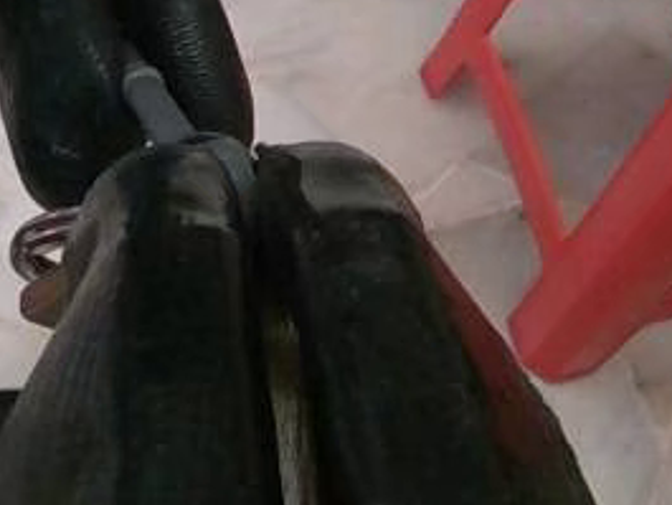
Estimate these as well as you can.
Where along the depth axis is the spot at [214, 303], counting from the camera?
7 cm
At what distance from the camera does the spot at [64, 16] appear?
12 cm
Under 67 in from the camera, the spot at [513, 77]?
Yes
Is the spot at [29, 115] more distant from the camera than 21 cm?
No
